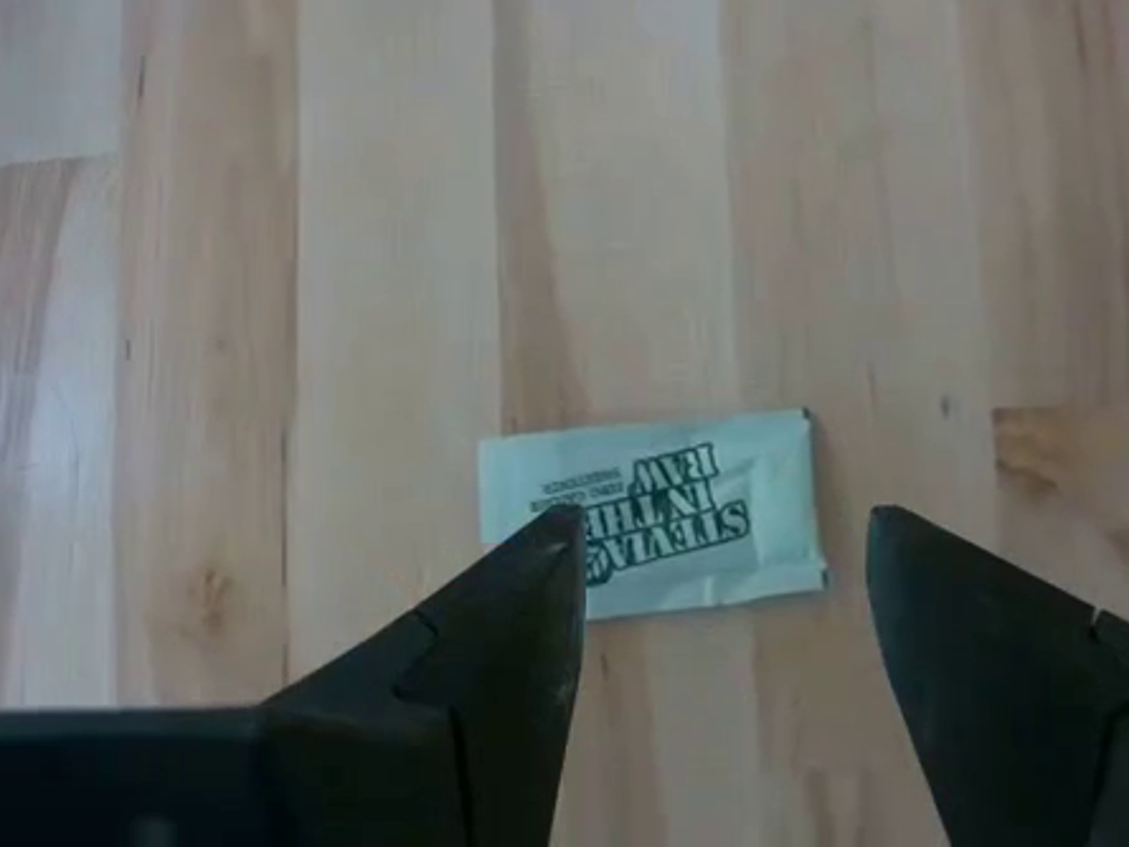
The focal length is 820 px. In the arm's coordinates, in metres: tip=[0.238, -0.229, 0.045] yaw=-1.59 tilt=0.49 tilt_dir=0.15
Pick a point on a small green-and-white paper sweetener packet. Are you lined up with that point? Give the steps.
Small green-and-white paper sweetener packet: pixel (688, 490)
Where the gripper would land: (729, 534)
Gap right in the image ≈ -0.007 m
Gap up in the image ≈ 0.008 m
Image right, in the arm's axes = (cos(yaw), sin(yaw)) = (cos(-1.59), sin(-1.59)) = (-0.019, -1.000)
Image up, in the arm's axes = (-sin(yaw), cos(yaw)) = (1.000, -0.019)
Move = gap right * image right + gap up * image up = -0.007 * (-0.019, -1.000) + 0.008 * (1.000, -0.019) = (0.008, 0.007) m
Target = tip + move = (0.238, -0.229) + (0.008, 0.007) = (0.246, -0.222) m
Length of the move = sqrt(0.008^2 + 0.007^2) = 0.011 m
Lined up (within 0.02 m)? 0.011 < 0.02, so yes
